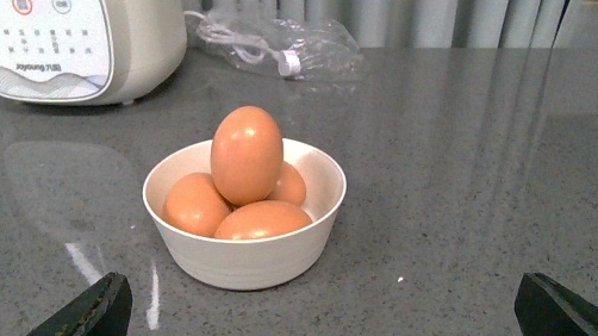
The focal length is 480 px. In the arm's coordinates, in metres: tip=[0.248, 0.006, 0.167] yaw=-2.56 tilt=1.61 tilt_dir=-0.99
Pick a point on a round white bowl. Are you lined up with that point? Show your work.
Round white bowl: pixel (241, 259)
Where the gripper would land if lowered vertically: below the picture
Error right in the picture ≈ -0.028 m
Error up in the picture ≈ 0.113 m
Picture right, in the arm's axes = (cos(yaw), sin(yaw)) = (cos(-2.56), sin(-2.56)) = (-0.836, -0.549)
Picture up, in the arm's axes = (-sin(yaw), cos(yaw)) = (0.549, -0.836)
Move = error right · picture right + error up · picture up = -0.028 · (-0.836, -0.549) + 0.113 · (0.549, -0.836) = (0.085, -0.079) m
New position = tip + move = (0.248, 0.006) + (0.085, -0.079) = (0.333, -0.073) m
Distance to move = √(0.085² + (-0.079)²) = 0.116 m
Lined up (within 0.02 m)? 0.116 ≥ 0.02, so no
